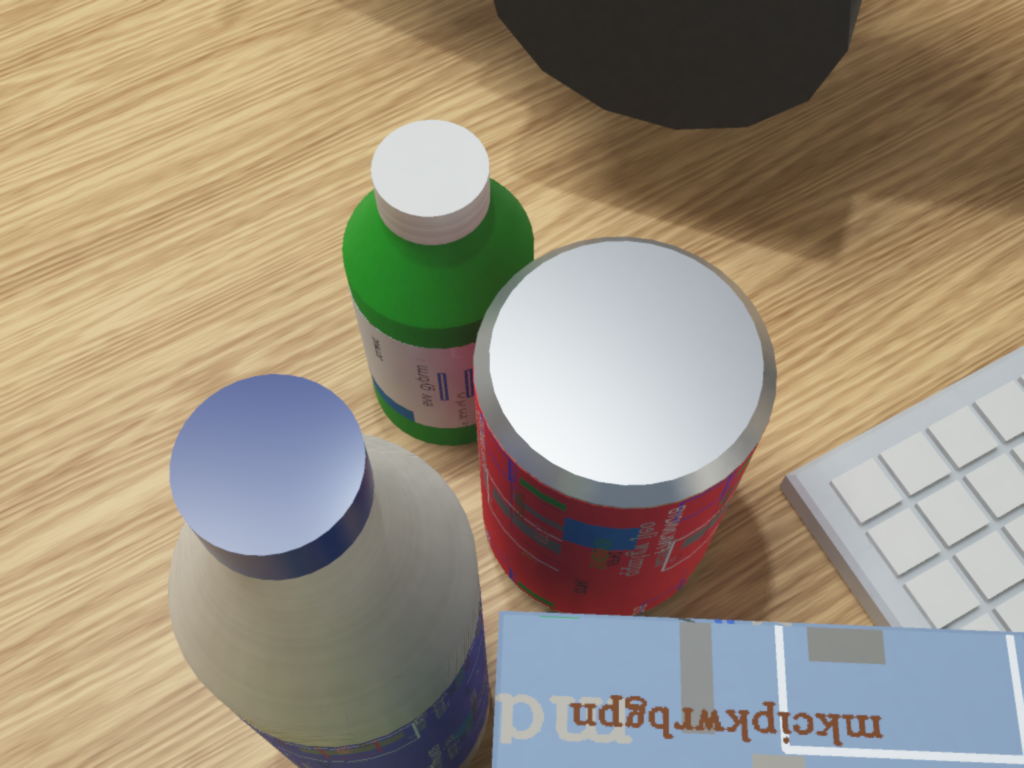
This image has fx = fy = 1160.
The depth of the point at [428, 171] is 29 cm.
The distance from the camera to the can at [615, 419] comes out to 27 cm.
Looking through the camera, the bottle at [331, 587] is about 19 cm away.
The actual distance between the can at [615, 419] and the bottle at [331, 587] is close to 10 cm.
